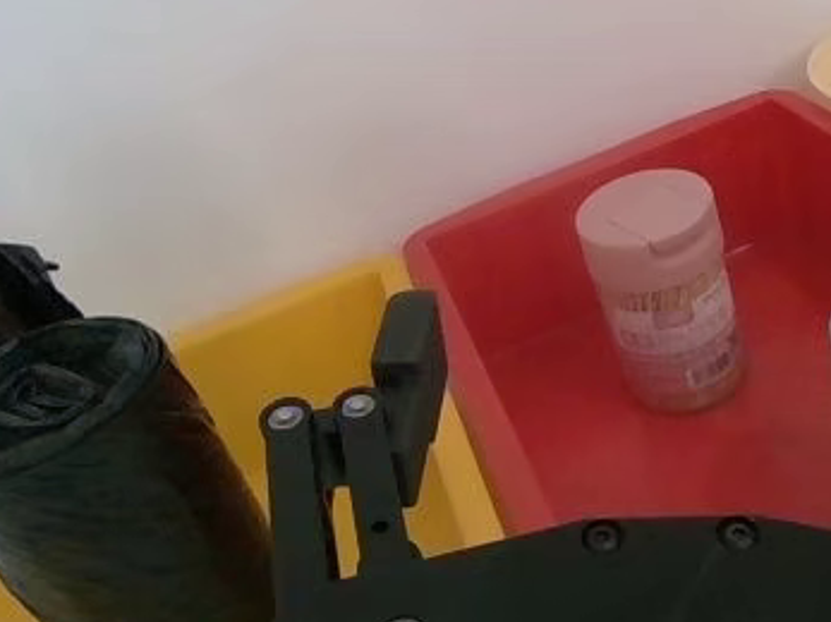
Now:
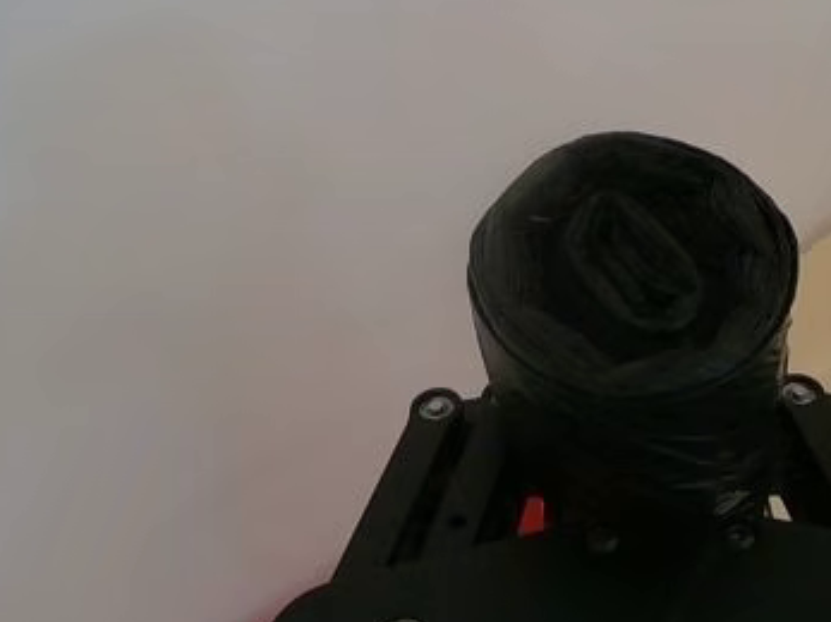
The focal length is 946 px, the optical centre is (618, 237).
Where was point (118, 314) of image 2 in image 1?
out of view
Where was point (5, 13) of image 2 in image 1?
out of view
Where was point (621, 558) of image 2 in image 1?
on the gripper
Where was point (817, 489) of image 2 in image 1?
on the gripper
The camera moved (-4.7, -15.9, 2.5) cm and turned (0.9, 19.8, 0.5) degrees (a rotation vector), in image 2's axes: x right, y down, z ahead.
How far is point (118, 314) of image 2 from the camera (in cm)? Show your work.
Match in image 1: out of view, so can't triangulate
Estimated depth ≈ 29.0 cm
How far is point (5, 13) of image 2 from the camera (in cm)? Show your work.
Match in image 1: out of view, so can't triangulate
Estimated depth ≈ 24.2 cm
